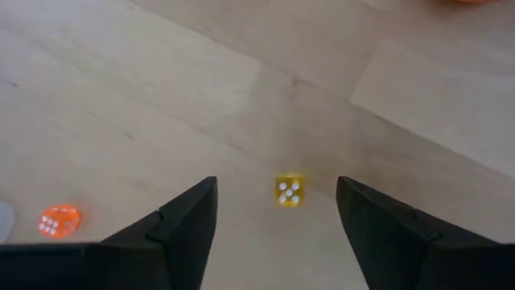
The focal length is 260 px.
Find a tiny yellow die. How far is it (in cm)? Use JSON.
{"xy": [289, 191], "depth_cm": 13.5}
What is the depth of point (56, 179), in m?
0.156
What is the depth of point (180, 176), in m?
0.145
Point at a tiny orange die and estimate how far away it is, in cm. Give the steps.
Location: (59, 221)
Endpoints: (59, 205), (59, 238)
Span in the image = 238 - 205 = 33 px
Actual span ~ 1.9 cm
Depth = focal length * actual span / span in the image = 260 * 1.9 / 33 = 15.0 cm
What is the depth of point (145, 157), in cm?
14.7
